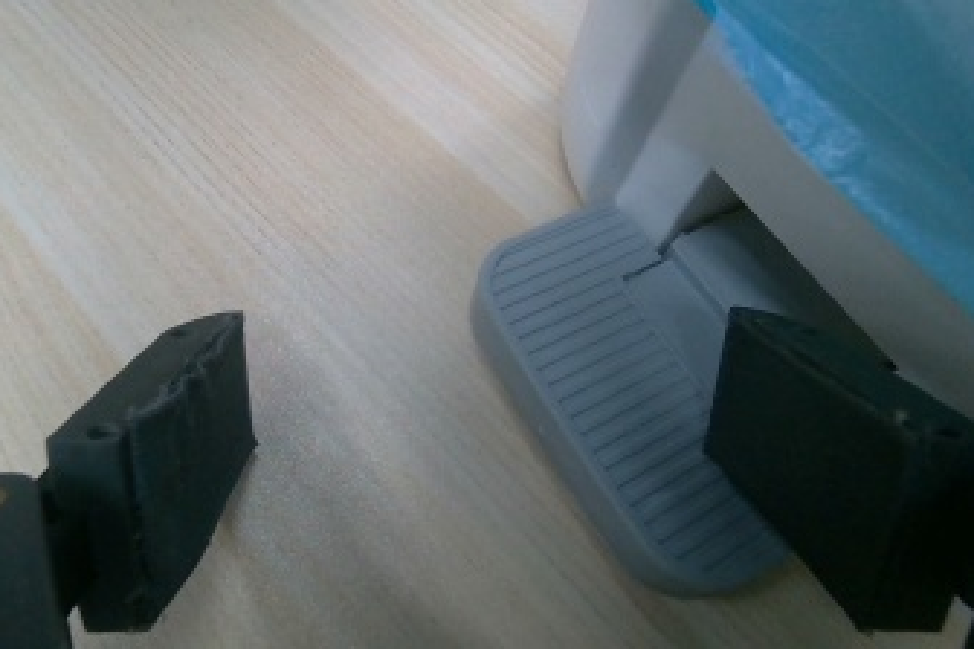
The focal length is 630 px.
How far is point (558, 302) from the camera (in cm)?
11.7
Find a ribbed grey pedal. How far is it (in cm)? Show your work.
Position in the image: (601, 325)
Edges: (538, 229), (756, 575)
Size in the image = √((756 − 538)² + (575 − 229)²) = 409 px
Real size ≈ 6.8 cm
Depth = focal length × real size / size in the image = 630 × 6.8 / 409 = 10.5 cm
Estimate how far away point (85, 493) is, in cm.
6.0
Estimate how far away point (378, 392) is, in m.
0.115
